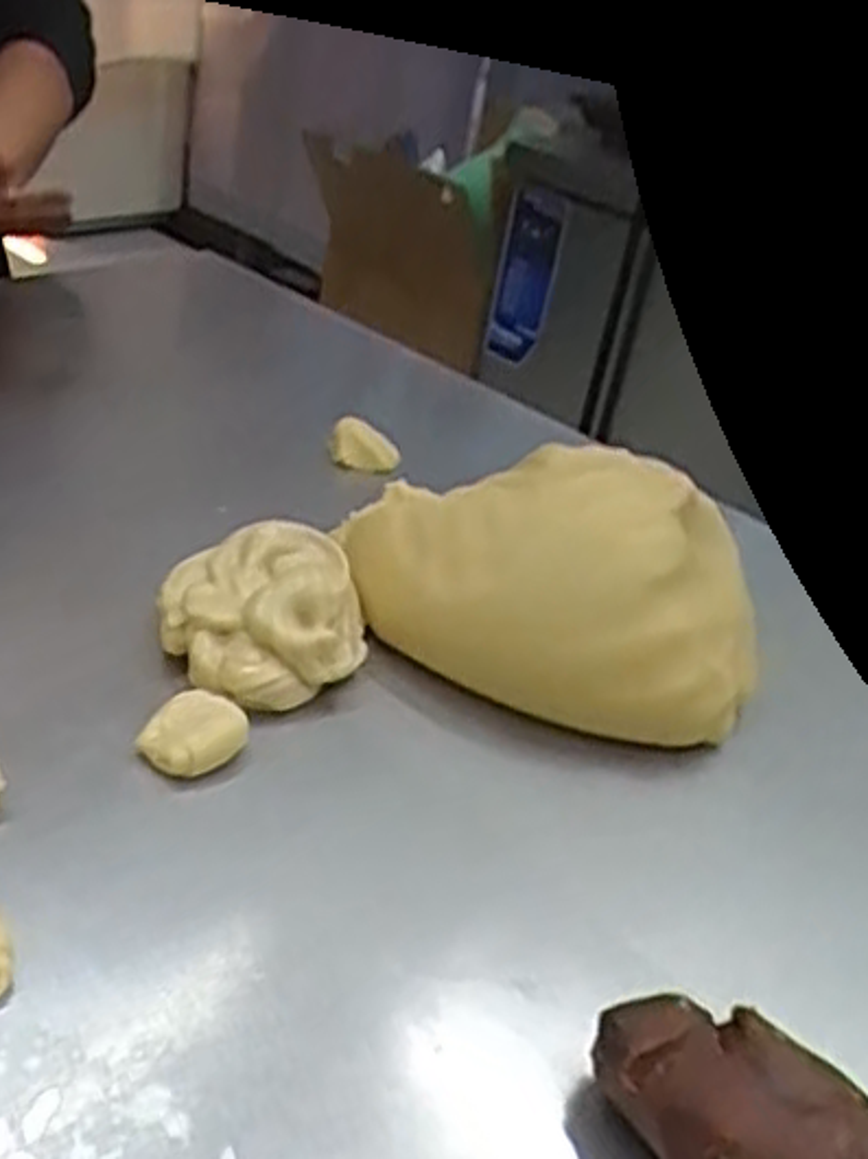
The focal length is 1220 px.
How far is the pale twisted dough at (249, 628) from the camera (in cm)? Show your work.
Endpoints: (157, 617), (364, 617)
Real span ≈ 9.8 cm
Span in the image = 364 - 157 = 207 px
Distance = focal length * real span / span in the image = 1220 * 9.8 / 207 = 57.8 cm
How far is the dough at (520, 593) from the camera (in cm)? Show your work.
Endpoints: (334, 532), (758, 674)
Real span ≈ 21.7 cm
Span in the image = sqrt((758 - 334)^2 + (674 - 532)^2) = 447 px
Distance = focal length * real span / span in the image = 1220 * 21.7 / 447 = 59.2 cm
